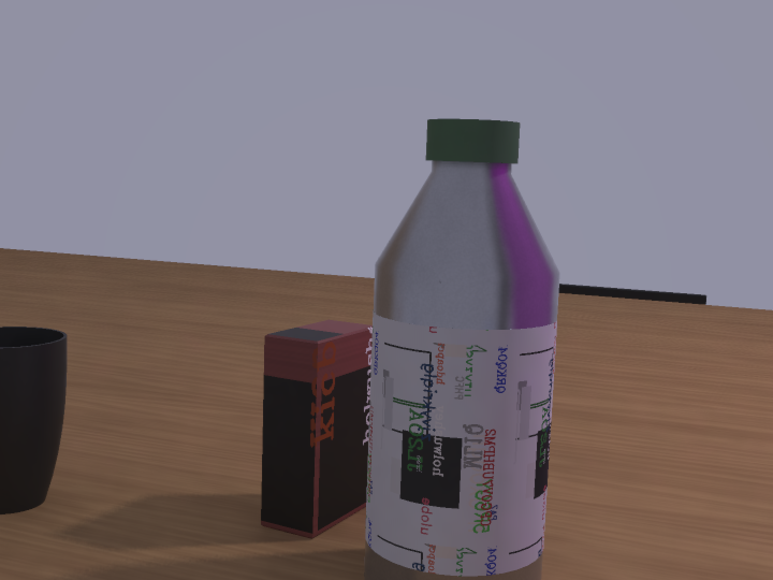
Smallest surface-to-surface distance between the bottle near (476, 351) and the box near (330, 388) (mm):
28
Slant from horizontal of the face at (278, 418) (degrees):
90
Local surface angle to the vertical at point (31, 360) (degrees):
0
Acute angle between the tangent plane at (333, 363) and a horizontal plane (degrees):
90
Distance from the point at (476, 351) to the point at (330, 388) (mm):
88
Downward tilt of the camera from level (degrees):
8
